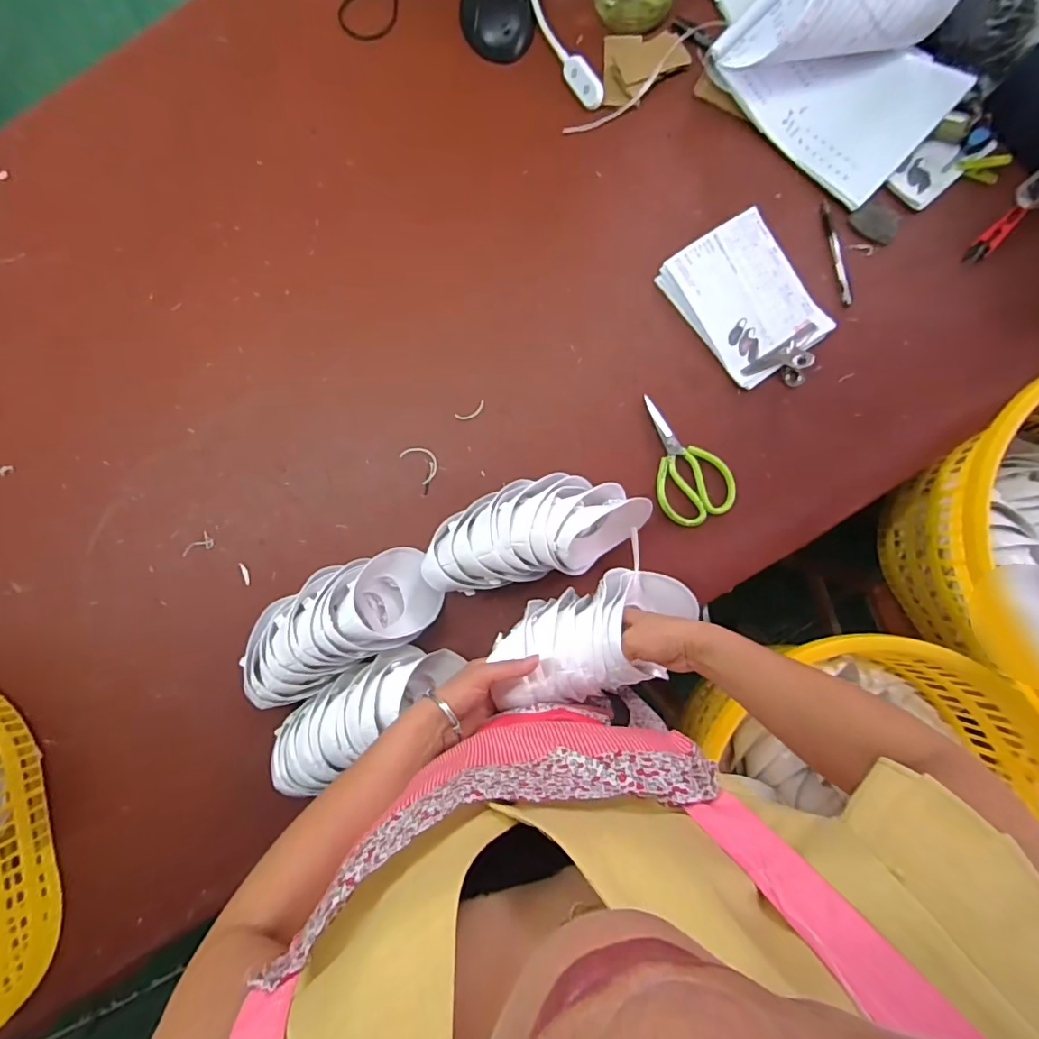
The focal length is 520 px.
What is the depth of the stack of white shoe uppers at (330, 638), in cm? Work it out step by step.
Edge pixels: (248, 700), (444, 593)
Real size across the view ≈ 30.4 cm
Apparent size = √((444 − 248)² + (700 − 593)²) = 223 px
Distance = focal length × real size ÷ apparent size = 520 × 30.4 ÷ 223 = 70.9 cm
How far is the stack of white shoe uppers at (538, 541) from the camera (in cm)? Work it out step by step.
Edge pixels: (426, 550), (653, 510)
Real size across the view ≈ 30.2 cm
Apparent size = √((653 − 426)² + (550 − 510)²) = 230 px
Distance = focal length × real size ÷ apparent size = 520 × 30.2 ÷ 230 = 68.3 cm
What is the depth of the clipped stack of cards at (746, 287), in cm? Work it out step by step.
Edge pixels: (700, 237), (800, 383)
Real size across the view ≈ 24.5 cm
Apparent size = √((800 − 700)² + (383 − 237)²) = 177 px
Distance = focal length × real size ÷ apparent size = 520 × 24.5 ÷ 177 = 72.0 cm
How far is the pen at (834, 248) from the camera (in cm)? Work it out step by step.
Edge pixels: (823, 202), (849, 307)
Real size across the view ≈ 15.3 cm
Apparent size = √((849 − 823)² + (307 − 202)²) = 108 px
Distance = focal length × real size ÷ apparent size = 520 × 15.3 ÷ 108 = 73.7 cm
